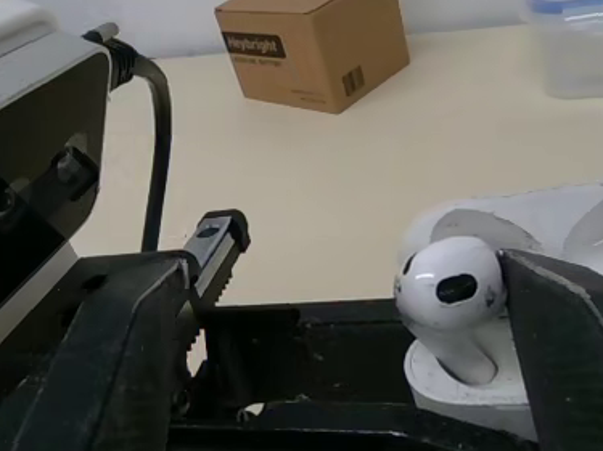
**Question:** Would you mind estimating how wide the earbud at (447,288) is? I need it in metres. Tell me briefly.
**Answer:** About 0.016 m.

**Question:** Say the depth of the earbud at (447,288). I need it in metres. Tell me briefly.
**Answer:** The camera is 0.092 m from the earbud at (447,288).

